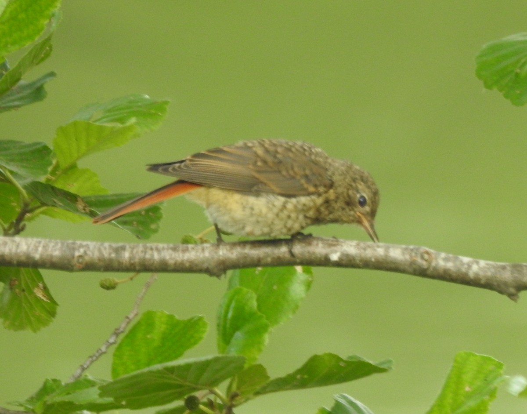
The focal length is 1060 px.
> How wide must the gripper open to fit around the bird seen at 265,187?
I'd say 0.050 m.
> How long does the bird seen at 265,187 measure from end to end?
Estimated 0.145 m.
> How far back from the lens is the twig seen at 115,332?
Its depth is about 0.475 m.
